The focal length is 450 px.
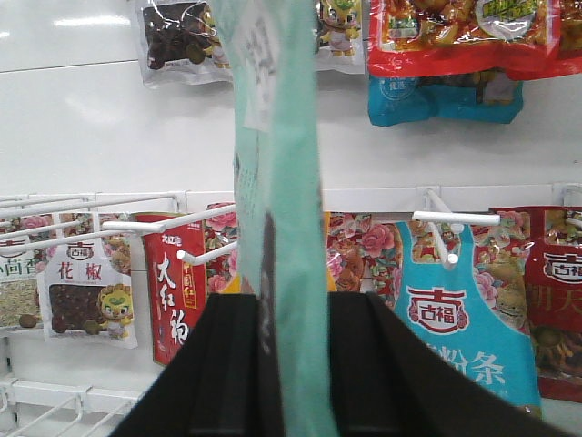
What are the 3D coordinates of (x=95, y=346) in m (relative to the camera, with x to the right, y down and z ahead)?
(-0.293, 0.211, 0.688)

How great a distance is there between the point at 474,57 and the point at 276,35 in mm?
294

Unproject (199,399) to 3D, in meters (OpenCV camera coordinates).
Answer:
(-0.015, 0.033, 0.077)

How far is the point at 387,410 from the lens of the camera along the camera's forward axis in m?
0.08

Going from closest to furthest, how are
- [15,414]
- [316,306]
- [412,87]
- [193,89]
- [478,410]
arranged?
1. [478,410]
2. [316,306]
3. [412,87]
4. [193,89]
5. [15,414]

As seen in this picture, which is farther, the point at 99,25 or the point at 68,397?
the point at 68,397

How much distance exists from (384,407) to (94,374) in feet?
2.38

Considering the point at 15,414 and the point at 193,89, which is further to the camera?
the point at 15,414

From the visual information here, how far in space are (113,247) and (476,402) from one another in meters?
0.59

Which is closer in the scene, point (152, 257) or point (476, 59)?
point (476, 59)

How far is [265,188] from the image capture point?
10.3cm

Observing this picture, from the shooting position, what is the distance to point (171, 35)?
534 mm

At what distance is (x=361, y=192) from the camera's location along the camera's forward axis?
0.54 m

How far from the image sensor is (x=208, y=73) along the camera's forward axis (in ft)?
1.81

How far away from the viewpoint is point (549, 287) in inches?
18.58

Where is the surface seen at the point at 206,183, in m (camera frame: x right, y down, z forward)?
(-0.110, -0.031, 0.602)

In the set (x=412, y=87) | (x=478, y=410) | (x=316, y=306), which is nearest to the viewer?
(x=478, y=410)

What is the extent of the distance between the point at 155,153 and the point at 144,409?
0.57 metres

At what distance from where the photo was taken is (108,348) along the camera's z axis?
0.68m

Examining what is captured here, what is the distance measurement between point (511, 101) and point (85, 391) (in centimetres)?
68.9

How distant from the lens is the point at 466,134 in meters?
0.52

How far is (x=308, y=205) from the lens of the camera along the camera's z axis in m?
0.09

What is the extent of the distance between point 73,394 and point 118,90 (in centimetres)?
45.1
